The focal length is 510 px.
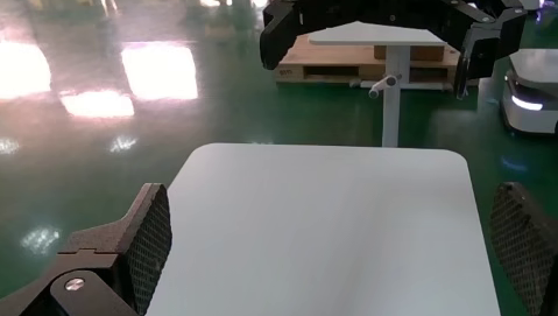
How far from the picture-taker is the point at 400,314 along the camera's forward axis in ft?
2.022

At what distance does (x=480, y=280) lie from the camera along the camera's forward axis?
657 mm

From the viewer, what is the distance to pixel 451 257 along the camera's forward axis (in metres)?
0.692

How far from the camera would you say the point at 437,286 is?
65.0 cm

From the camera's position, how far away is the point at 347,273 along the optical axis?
0.672m

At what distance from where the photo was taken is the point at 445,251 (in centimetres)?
70.1

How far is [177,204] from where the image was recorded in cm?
78.8
